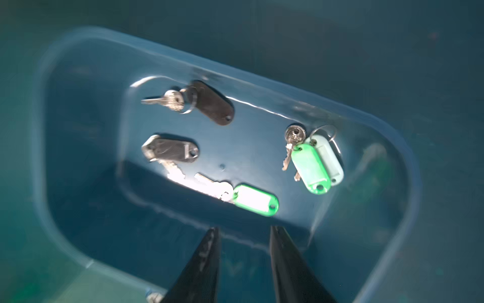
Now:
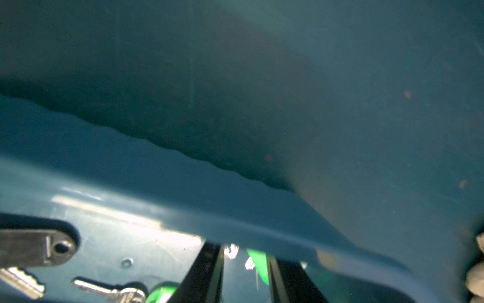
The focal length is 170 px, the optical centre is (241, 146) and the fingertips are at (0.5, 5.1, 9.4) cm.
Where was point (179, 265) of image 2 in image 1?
[251, 173]
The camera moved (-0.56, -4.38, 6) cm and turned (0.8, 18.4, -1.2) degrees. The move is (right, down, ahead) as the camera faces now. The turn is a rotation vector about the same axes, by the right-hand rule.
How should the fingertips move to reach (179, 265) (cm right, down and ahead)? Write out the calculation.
Same point in image 1: (251, 173)
Lens distortion: small
Corrected for the turn = (251, 173) rotated by (-0.8, -18.4, 1.2) degrees = (195, 176)
Disparity in y = 176 - 265 = -89 px
Pixels from centre = 176 - 146 = 30 px
Depth = (focal length · move down - pixels from centre · move ahead) / disparity = (170 · (-4.38) - 30 · 6) / (-89) = (-744.6 - 180) / (-89) = -924.6 / (-89) = 10.4 cm
Right of the camera ≈ -3.8 cm
Down from the camera ≈ 6.8 cm
From the fingertips = (right, down, depth) - fingertips = (-3.8, 6.8, 10.4) - (0.5, 5.1, 9.4) = (-4.3, 1.7, 1.0) cm
Between the fingers? no
